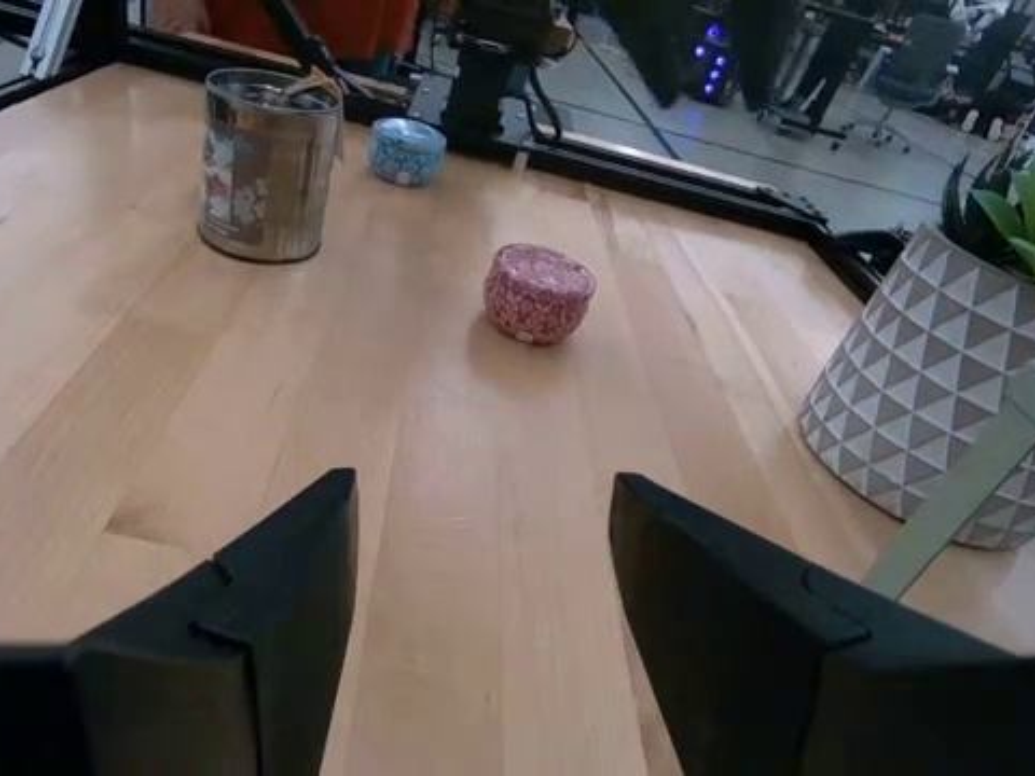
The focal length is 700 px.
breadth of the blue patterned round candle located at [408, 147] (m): 0.061
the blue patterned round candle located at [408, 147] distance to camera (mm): 554
